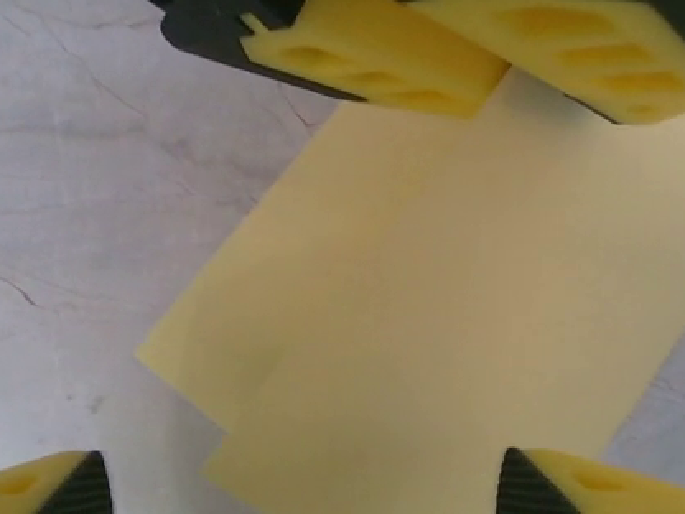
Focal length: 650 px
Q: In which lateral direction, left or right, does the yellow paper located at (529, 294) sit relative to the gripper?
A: right
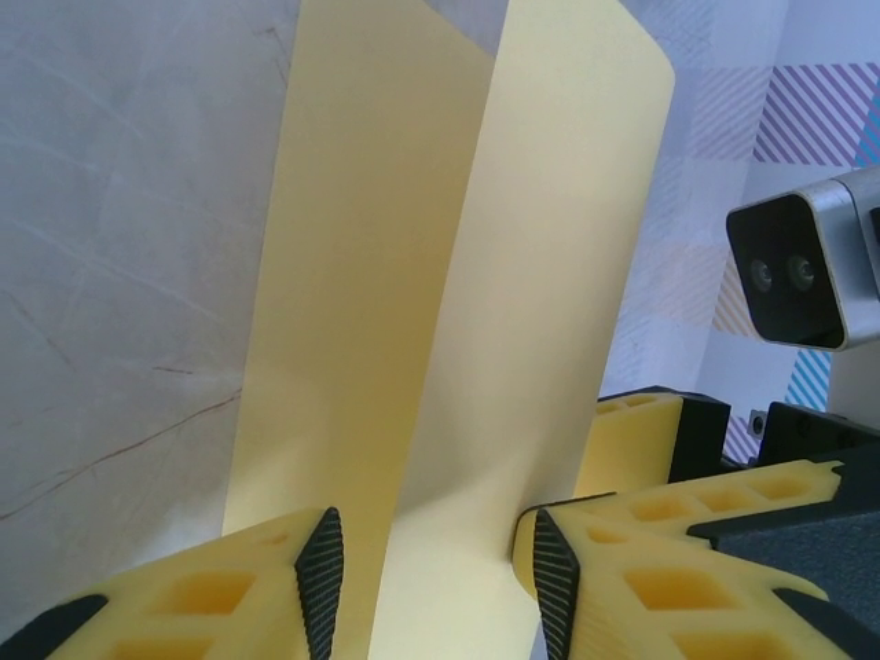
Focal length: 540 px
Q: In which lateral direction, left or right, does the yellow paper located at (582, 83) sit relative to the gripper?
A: right
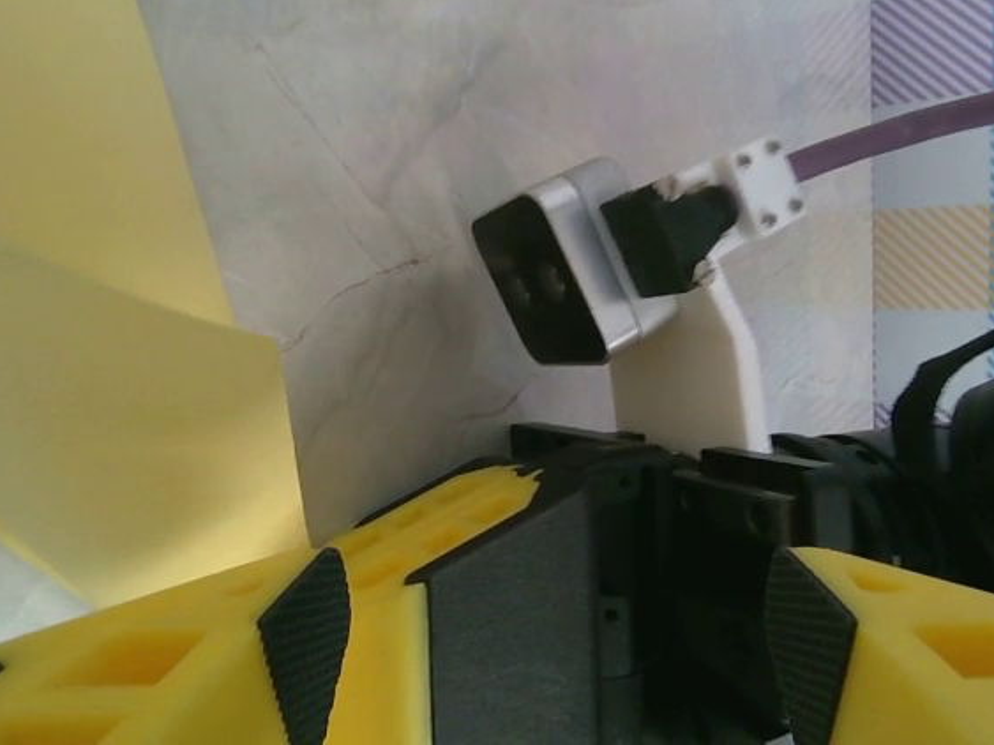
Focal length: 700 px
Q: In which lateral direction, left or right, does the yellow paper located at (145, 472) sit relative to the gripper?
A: left
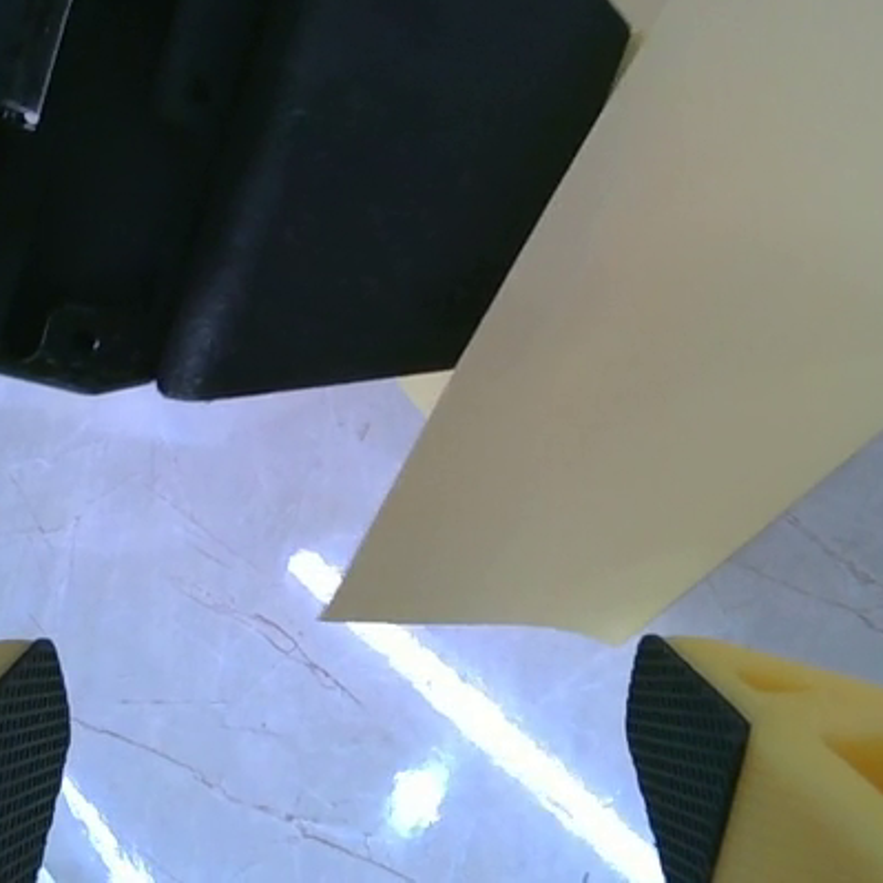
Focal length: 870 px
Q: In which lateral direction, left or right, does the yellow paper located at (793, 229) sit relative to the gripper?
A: right
